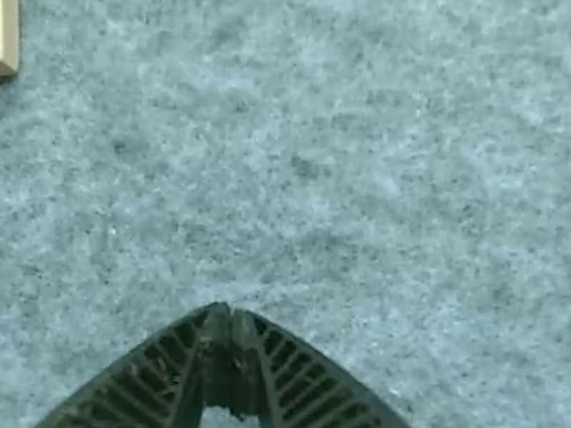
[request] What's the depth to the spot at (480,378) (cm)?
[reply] 13.4
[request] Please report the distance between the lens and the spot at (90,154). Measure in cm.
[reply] 14.3
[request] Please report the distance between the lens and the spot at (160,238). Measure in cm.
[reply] 13.9
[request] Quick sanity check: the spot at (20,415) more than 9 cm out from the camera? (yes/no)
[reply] Yes.
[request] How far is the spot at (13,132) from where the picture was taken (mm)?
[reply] 144
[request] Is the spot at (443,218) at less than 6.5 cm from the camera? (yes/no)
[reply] No.
